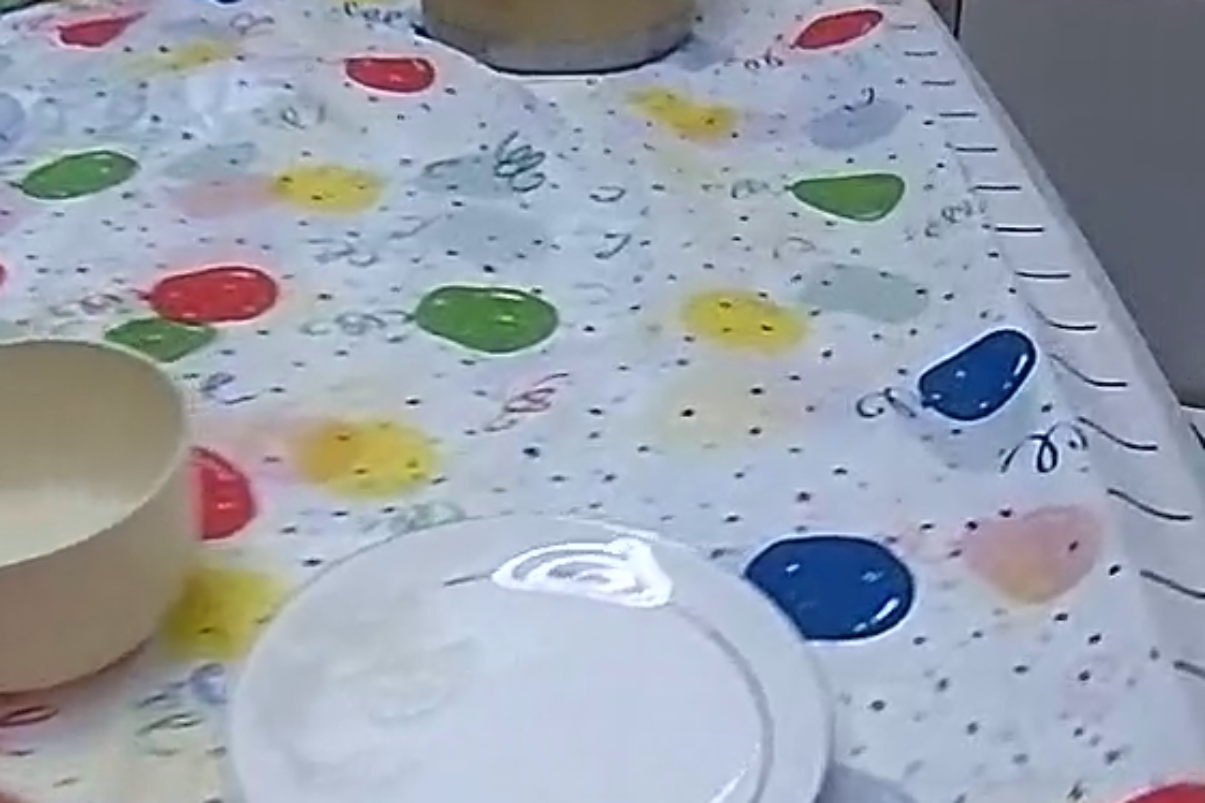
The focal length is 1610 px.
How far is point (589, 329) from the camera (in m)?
0.568
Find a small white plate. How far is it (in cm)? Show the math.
Position in the image: (520, 737)
Endpoints: (230, 734), (830, 734)
Size in the image = 830 − 230 = 600 px
Actual size ≈ 15.6 cm
Distance from the camera = focal length × actual size ÷ size in the image = 1610 × 15.6 ÷ 600 = 41.9 cm
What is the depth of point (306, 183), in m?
0.665
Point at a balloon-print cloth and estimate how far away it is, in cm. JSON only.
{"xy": [759, 301], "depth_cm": 57.5}
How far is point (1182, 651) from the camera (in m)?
0.426
